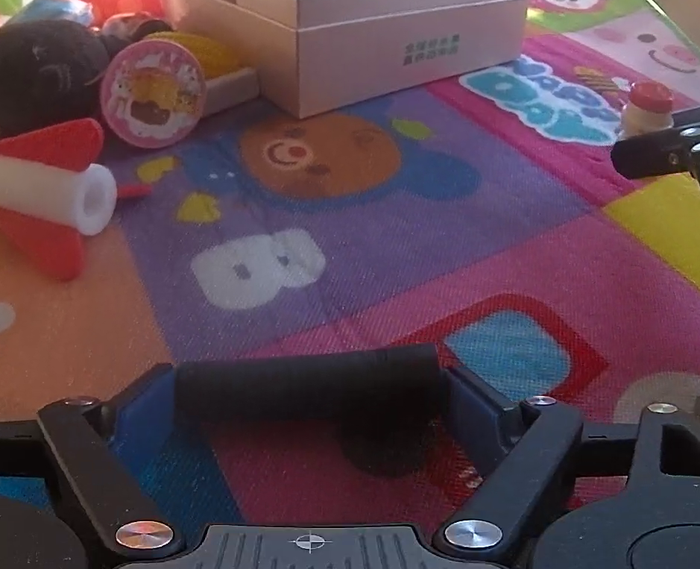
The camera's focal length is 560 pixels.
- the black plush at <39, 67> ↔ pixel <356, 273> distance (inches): 7.3
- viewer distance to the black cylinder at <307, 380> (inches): 5.6
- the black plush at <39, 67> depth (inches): 8.9
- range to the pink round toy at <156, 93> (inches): 9.8
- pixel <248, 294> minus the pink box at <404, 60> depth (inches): -4.4
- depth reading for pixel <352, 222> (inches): 8.9
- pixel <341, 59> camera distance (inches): 11.0
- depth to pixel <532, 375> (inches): 6.8
